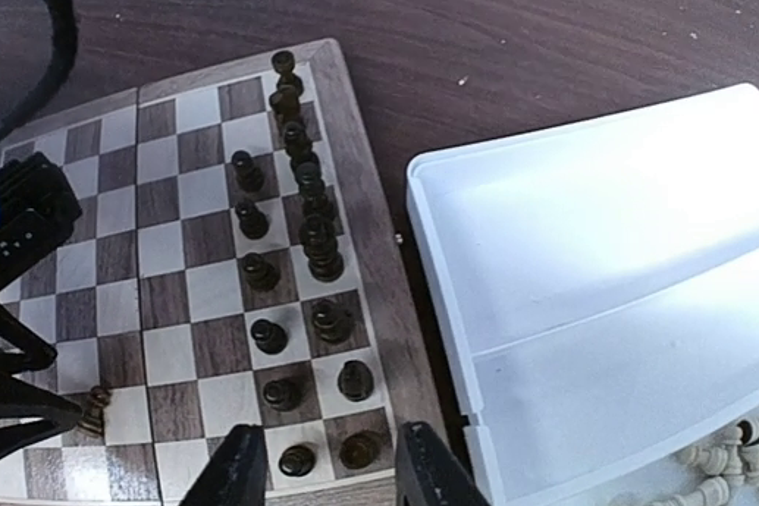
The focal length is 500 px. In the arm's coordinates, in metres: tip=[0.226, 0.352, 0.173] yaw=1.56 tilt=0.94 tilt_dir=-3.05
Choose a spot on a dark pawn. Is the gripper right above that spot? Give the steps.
Dark pawn: at (267, 335)
Going straight down, the gripper lands at: (372, 443)
Error right in the picture ≈ -0.047 m
Error up in the picture ≈ 0.053 m
Picture right, in the arm's axes = (cos(yaw), sin(yaw)) = (cos(1.56), sin(1.56)) = (0.011, 1.000)
Picture up, in the arm's axes = (-sin(yaw), cos(yaw)) = (-1.000, 0.011)
Move = error right × picture right + error up × picture up = -0.047 × (0.011, 1.000) + 0.053 × (-1.000, 0.011) = (-0.054, -0.046) m
New position = tip + move = (0.226, 0.352) + (-0.054, -0.046) = (0.172, 0.306) m
Length of the move = √((-0.054)² + (-0.046)²) = 0.071 m
Lined up (within 0.02 m)? 0.071 ≥ 0.02, so no
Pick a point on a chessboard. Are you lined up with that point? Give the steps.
Chessboard: at (147, 308)
Going straight down, the gripper lands at: (372, 443)
Error right in the picture ≈ -0.119 m
Error up in the picture ≈ 0.070 m
Picture right, in the arm's axes = (cos(yaw), sin(yaw)) = (cos(1.56), sin(1.56)) = (0.011, 1.000)
Picture up, in the arm's axes = (-sin(yaw), cos(yaw)) = (-1.000, 0.011)
Move = error right × picture right + error up × picture up = -0.119 × (0.011, 1.000) + 0.070 × (-1.000, 0.011) = (-0.071, -0.118) m
New position = tip + move = (0.226, 0.352) + (-0.071, -0.118) = (0.155, 0.234) m
Length of the move = √((-0.071)² + (-0.118)²) = 0.138 m
Lined up (within 0.02 m)? 0.138 ≥ 0.02, so no
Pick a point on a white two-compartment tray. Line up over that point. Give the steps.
White two-compartment tray: at (604, 254)
Going straight down, the gripper lands at: (372, 443)
Error right in the picture ≈ 0.140 m
Error up in the picture ≈ 0.092 m
Picture right, in the arm's axes = (cos(yaw), sin(yaw)) = (cos(1.56), sin(1.56)) = (0.011, 1.000)
Picture up, in the arm's axes = (-sin(yaw), cos(yaw)) = (-1.000, 0.011)
Move = error right × picture right + error up × picture up = 0.140 × (0.011, 1.000) + 0.092 × (-1.000, 0.011) = (-0.090, 0.141) m
New position = tip + move = (0.226, 0.352) + (-0.090, 0.141) = (0.136, 0.493) m
Length of the move = √((-0.090)² + 0.141²) = 0.167 m
Lined up before moving (within 0.02 m)? 0.167 ≥ 0.02, so no
